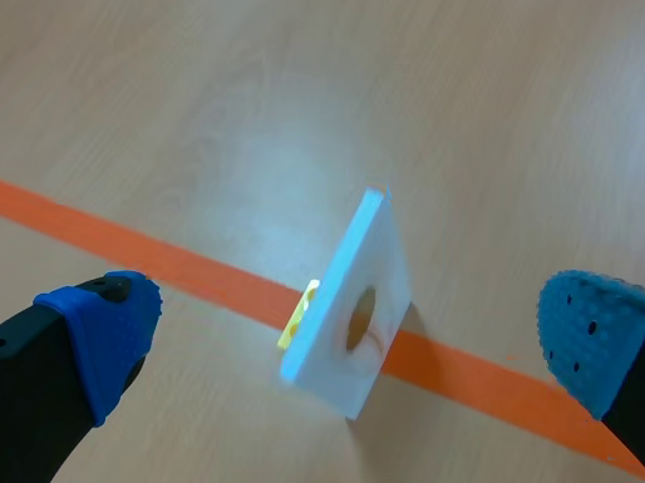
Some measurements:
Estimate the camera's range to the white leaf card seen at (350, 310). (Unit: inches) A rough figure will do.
5 in, roughly.

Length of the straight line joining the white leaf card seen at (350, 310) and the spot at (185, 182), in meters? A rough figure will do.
Around 0.15 m.

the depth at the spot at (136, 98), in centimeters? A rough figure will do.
I'd say 29 cm.

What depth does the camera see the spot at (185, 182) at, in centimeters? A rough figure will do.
Maybe 26 cm.

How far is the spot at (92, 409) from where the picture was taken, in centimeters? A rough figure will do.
It's 9 cm away.

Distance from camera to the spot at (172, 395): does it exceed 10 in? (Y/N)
N

